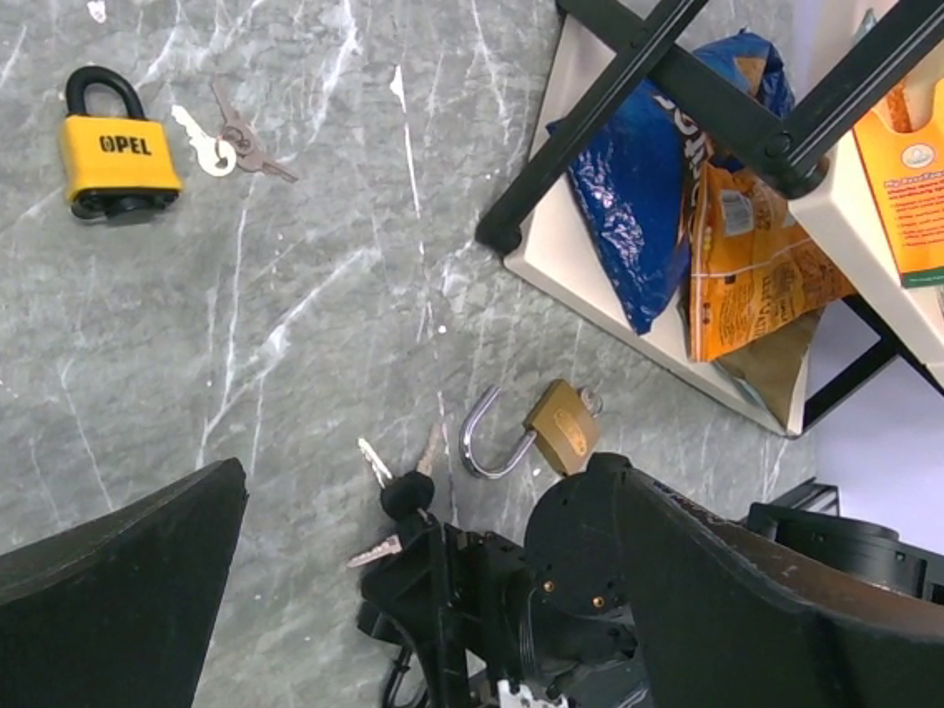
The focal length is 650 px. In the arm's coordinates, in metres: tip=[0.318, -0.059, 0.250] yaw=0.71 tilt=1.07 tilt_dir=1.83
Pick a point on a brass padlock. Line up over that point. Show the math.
Brass padlock: at (555, 429)
Spot straight below the gripper: (155, 445)
Gap right in the image ≈ 0.289 m
Gap up in the image ≈ 0.009 m
Image right, in the arm's axes = (cos(yaw), sin(yaw)) = (cos(0.71), sin(0.71)) = (0.758, 0.652)
Image up, in the arm's axes = (-sin(yaw), cos(yaw)) = (-0.652, 0.758)
Move = gap right × image right + gap up × image up = 0.289 × (0.758, 0.652) + 0.009 × (-0.652, 0.758) = (0.213, 0.195) m
New position = tip + move = (0.318, -0.059) + (0.213, 0.195) = (0.531, 0.136) m
Distance to move = √(0.213² + 0.195²) = 0.289 m
Lined up to begin with (within 0.02 m)? 0.289 ≥ 0.02, so no
